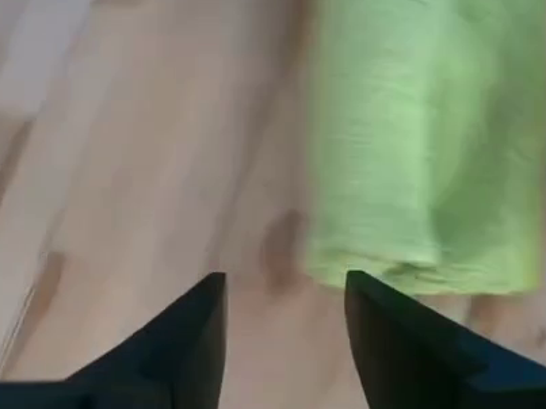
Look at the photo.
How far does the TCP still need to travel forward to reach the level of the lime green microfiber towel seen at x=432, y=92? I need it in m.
0.052 m
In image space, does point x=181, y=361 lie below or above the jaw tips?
Below
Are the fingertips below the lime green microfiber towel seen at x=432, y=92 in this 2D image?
Yes
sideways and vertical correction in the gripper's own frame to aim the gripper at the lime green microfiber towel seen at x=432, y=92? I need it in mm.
Right by 50 mm / up by 43 mm
